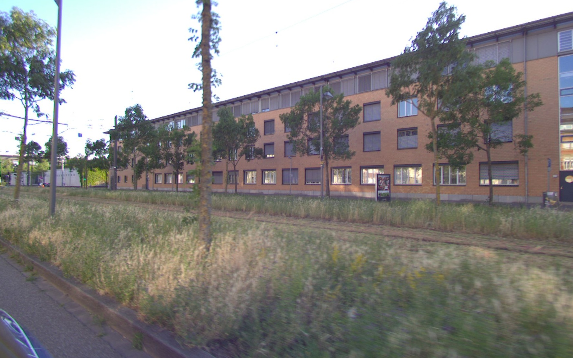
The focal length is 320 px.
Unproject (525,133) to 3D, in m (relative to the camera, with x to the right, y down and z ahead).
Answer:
(19.06, -3.54, 26.11)

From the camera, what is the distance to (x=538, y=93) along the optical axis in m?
25.6

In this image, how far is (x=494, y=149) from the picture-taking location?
24047 mm

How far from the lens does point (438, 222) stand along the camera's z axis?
1173 centimetres

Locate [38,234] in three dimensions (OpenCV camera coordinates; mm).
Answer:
(-5476, 1192, 7043)

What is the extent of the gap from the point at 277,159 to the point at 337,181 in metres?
9.32

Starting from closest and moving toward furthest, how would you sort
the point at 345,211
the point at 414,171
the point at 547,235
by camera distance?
the point at 547,235
the point at 345,211
the point at 414,171

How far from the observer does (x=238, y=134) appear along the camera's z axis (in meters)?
20.4

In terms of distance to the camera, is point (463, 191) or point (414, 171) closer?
point (463, 191)

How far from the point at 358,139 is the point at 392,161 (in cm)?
449

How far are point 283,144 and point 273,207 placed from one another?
27549 millimetres

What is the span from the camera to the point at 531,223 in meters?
9.27

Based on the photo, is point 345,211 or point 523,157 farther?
point 523,157

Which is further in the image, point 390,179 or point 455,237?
point 390,179

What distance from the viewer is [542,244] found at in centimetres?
850

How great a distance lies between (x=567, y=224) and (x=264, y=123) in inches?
1499

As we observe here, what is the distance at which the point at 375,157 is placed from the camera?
34166mm

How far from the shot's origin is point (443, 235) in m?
9.86

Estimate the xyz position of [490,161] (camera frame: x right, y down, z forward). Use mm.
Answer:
(17182, -1473, 27597)

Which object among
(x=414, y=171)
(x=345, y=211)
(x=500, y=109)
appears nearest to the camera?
(x=345, y=211)

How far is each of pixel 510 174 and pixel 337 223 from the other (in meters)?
21.8

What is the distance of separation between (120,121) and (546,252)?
1236 inches

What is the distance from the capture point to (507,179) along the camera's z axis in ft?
88.7
